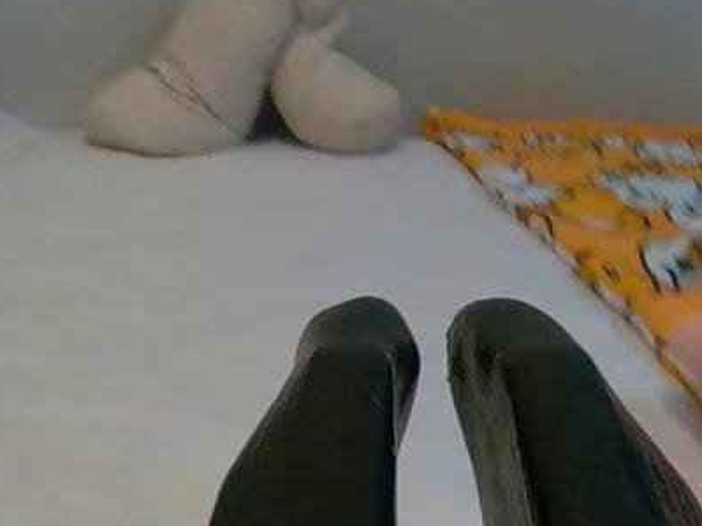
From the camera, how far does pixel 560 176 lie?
0.977 metres

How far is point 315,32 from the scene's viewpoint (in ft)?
3.450

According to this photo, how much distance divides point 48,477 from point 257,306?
23.4cm

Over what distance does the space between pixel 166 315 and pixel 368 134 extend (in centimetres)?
56.5

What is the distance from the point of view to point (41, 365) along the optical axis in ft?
1.606

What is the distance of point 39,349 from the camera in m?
0.509

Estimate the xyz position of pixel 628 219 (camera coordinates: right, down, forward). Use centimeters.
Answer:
(32.5, -5.1, 82.1)

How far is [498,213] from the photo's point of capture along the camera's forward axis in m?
0.853

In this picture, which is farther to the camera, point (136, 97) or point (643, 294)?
point (136, 97)

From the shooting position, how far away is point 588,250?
2.373 feet

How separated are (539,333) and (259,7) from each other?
100.2 cm

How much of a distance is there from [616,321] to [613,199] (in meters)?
0.339

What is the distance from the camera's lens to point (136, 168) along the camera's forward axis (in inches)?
37.06

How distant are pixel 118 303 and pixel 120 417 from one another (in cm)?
16.4

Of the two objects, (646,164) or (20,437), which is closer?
(20,437)

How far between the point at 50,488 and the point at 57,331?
0.182 meters

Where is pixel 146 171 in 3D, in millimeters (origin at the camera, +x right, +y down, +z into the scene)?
(-261, -117, 926)

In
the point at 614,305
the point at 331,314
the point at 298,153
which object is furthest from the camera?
the point at 298,153

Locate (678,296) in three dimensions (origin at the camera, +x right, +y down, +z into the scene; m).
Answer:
(0.288, 0.030, 0.615)

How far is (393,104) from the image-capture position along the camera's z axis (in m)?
1.076

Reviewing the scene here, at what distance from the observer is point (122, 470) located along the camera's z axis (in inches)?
15.46

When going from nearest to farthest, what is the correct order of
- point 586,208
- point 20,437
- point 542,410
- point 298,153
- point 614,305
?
point 542,410 < point 20,437 < point 614,305 < point 586,208 < point 298,153
